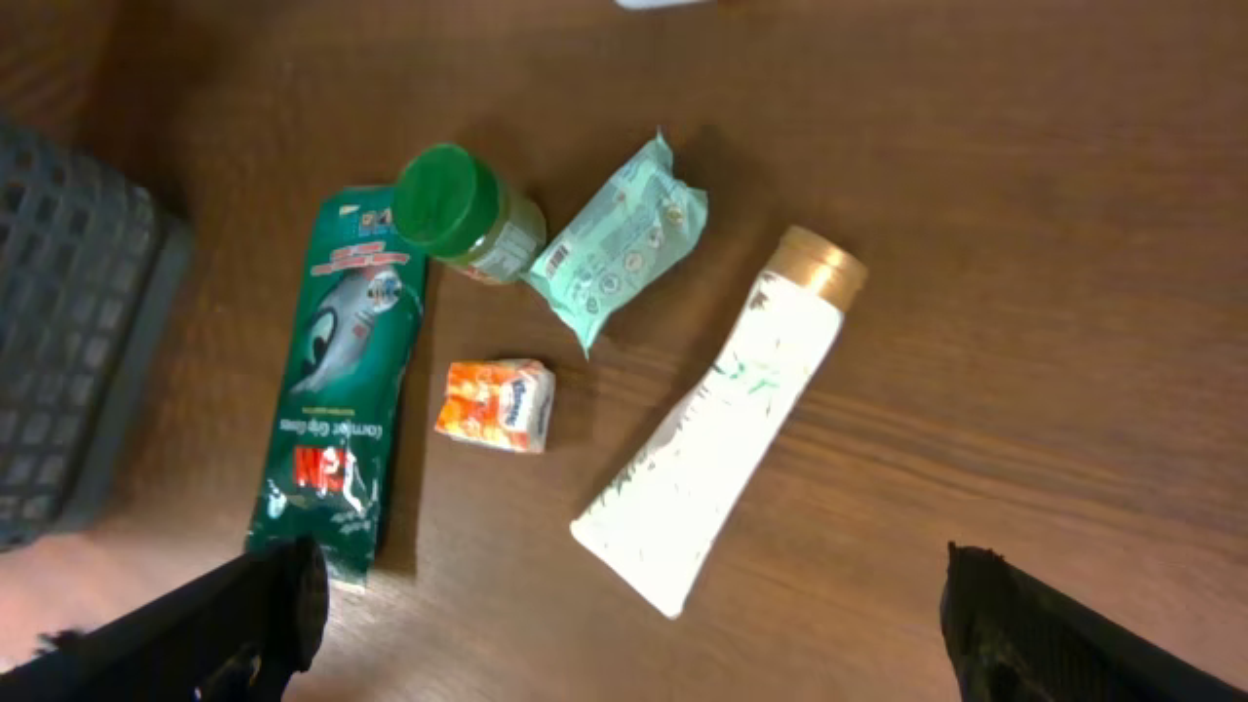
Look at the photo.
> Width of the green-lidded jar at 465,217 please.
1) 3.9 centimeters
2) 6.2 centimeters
2
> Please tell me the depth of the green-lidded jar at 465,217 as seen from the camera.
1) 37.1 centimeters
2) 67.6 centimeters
1
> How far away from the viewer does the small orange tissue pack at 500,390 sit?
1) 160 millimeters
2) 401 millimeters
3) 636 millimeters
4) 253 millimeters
2
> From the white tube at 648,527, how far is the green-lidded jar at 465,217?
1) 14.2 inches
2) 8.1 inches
2
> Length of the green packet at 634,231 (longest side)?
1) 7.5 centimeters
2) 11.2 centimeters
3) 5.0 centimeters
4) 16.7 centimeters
2
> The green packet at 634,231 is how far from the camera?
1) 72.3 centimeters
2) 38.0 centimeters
2
